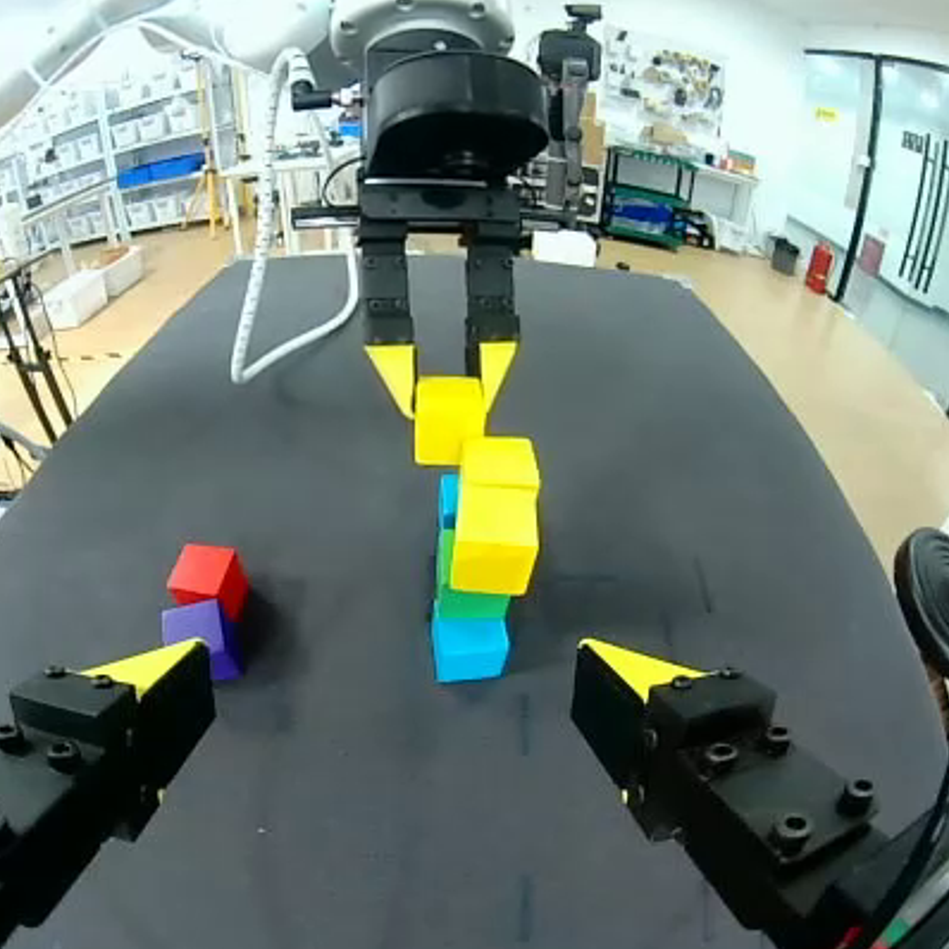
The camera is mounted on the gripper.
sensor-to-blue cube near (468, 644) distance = 20.9 centimetres
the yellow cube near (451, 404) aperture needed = 3.2 centimetres
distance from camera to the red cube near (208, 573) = 23.6 centimetres
